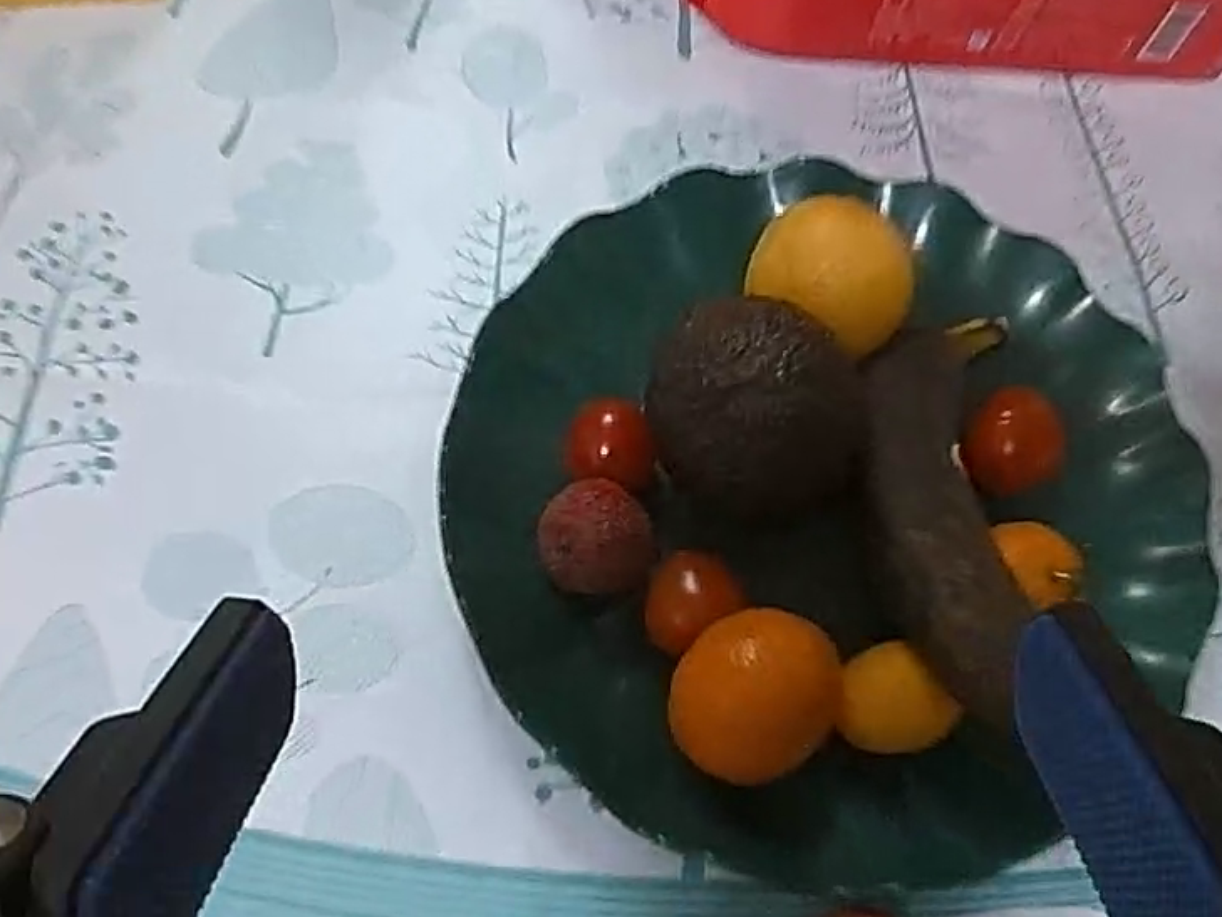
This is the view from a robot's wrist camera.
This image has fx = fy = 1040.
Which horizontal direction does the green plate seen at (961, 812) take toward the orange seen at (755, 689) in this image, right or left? left
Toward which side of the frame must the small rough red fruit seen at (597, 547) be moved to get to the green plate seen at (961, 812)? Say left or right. right
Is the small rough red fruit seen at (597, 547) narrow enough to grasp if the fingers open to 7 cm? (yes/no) yes
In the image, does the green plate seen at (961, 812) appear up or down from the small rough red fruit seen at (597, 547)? down
